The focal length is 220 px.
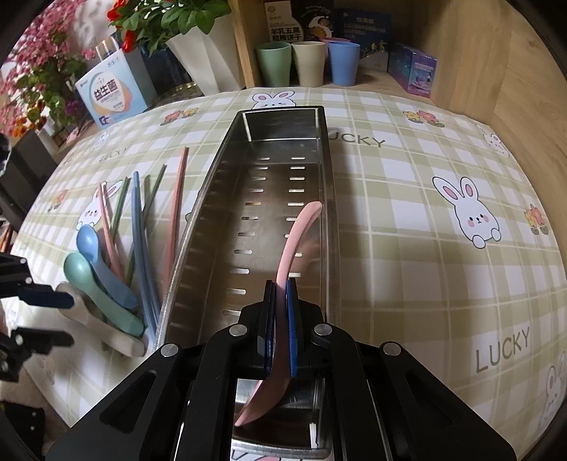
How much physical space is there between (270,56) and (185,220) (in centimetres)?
35.7

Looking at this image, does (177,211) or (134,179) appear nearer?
(177,211)

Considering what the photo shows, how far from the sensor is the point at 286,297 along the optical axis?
0.354 ft

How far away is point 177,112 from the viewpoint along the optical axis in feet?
1.151

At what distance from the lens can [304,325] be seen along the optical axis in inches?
3.36

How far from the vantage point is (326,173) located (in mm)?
148

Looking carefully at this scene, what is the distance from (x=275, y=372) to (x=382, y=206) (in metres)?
0.154

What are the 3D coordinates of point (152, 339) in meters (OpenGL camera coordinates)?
(-0.097, -0.079, -0.134)

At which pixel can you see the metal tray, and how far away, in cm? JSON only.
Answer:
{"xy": [198, 248], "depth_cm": 14.1}

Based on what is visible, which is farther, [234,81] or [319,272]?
[234,81]

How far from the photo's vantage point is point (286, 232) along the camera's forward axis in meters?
0.173

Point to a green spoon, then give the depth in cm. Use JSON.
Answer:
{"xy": [103, 296], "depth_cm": 13.7}

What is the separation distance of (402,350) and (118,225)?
274 millimetres

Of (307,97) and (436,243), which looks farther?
(307,97)

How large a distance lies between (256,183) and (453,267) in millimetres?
194

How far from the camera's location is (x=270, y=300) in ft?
0.327

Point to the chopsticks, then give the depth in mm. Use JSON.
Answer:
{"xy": [138, 227], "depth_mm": 181}

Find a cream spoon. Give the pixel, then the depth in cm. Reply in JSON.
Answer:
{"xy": [103, 332], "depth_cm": 12.3}

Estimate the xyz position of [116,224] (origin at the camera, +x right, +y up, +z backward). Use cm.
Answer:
(-19.0, 1.3, -20.3)

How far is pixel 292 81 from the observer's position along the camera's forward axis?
398 mm

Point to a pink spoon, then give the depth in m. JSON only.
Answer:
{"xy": [291, 248], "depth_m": 0.128}

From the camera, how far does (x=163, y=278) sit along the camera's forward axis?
16.1 cm

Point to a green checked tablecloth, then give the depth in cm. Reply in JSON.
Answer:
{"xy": [408, 213], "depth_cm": 17.0}
